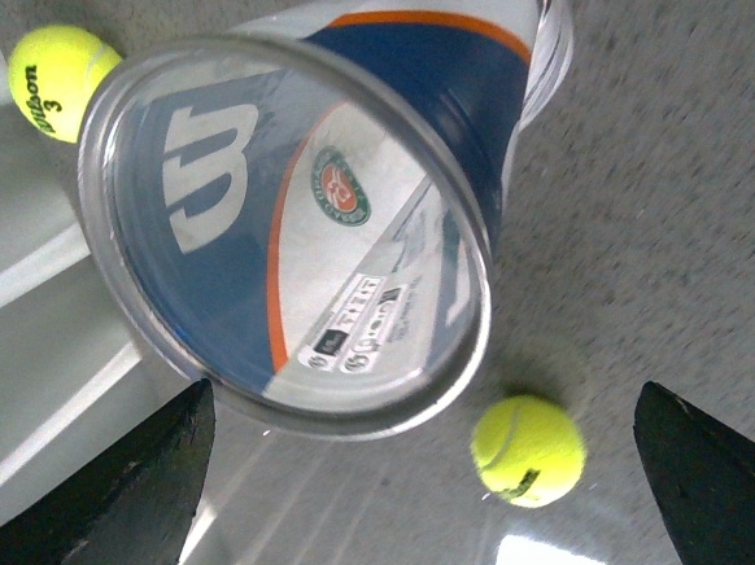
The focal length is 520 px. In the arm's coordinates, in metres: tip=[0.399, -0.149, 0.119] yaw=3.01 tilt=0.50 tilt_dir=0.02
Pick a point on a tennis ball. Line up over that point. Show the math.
Tennis ball: at (59, 62)
Spot straight below the gripper: (588, 136)
Gap right in the picture ≈ -0.288 m
Gap up in the picture ≈ 0.014 m
Picture right, in the arm's axes = (cos(yaw), sin(yaw)) = (cos(3.01), sin(3.01)) = (-0.991, 0.131)
Picture up, in the arm's axes = (-sin(yaw), cos(yaw)) = (-0.131, -0.991)
Move = gap right × picture right + gap up × picture up = -0.288 × (-0.991, 0.131) + 0.014 × (-0.131, -0.991) = (0.284, -0.052) m
New position = tip + move = (0.399, -0.149) + (0.284, -0.052) = (0.683, -0.201) m
Length of the move = √(0.284² + (-0.052)²) = 0.289 m
Lined up before moving (within 0.02 m)? 0.289 ≥ 0.02, so no
